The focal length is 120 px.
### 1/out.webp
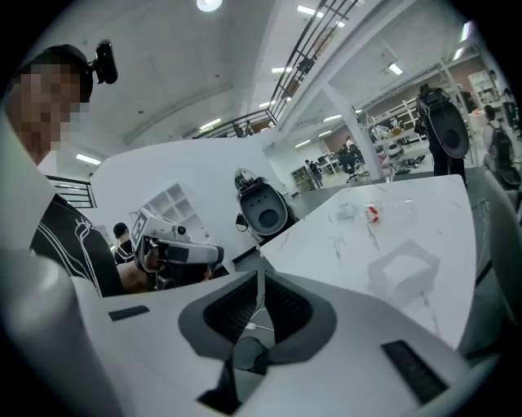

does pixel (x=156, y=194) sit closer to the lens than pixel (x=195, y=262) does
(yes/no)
no
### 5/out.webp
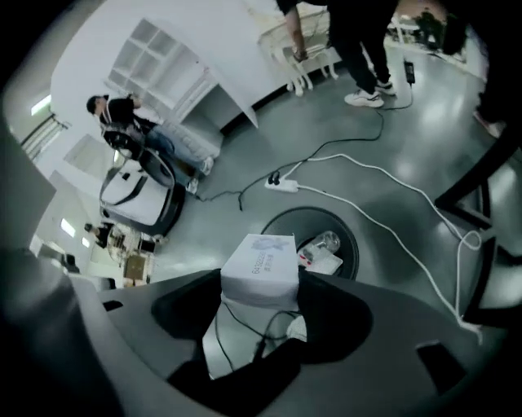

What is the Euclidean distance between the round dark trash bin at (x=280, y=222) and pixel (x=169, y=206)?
In the real scene, the round dark trash bin at (x=280, y=222) and pixel (x=169, y=206) are separated by 1.5 m, point to point.
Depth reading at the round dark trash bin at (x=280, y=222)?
The camera's distance to the round dark trash bin at (x=280, y=222) comes out to 0.3 m.
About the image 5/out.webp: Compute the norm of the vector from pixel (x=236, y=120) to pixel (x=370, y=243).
The estimated distance from pixel (x=370, y=243) to pixel (x=236, y=120) is 1.9 m.
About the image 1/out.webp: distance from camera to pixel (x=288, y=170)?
The z-distance from the camera to pixel (x=288, y=170) is 5.1 m.
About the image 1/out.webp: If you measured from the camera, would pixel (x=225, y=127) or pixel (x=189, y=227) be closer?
When pixel (x=225, y=127) and pixel (x=189, y=227) are compared by distance to the camera, the closer is pixel (x=189, y=227).
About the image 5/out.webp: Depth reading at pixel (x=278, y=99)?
Pixel (x=278, y=99) sits 1.2 m from the camera.
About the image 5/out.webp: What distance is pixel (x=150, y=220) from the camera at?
The photo places pixel (x=150, y=220) at a depth of 1.2 m.
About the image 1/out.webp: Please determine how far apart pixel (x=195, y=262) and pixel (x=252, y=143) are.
From pixel (x=195, y=262) to pixel (x=252, y=143) it is 2.6 m.
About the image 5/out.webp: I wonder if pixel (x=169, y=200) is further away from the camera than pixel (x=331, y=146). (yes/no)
yes
